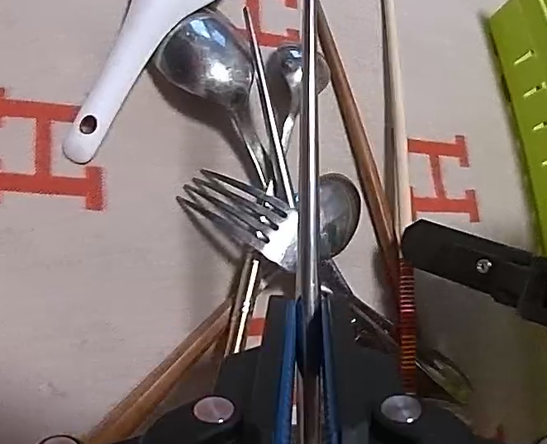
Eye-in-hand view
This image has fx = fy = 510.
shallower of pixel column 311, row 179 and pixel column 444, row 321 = Pixel column 311, row 179
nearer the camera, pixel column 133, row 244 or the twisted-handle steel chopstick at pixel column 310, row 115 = The twisted-handle steel chopstick at pixel column 310, row 115
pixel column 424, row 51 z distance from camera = 24.8 cm
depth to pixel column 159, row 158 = 19.0 cm
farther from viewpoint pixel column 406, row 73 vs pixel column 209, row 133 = Pixel column 406, row 73
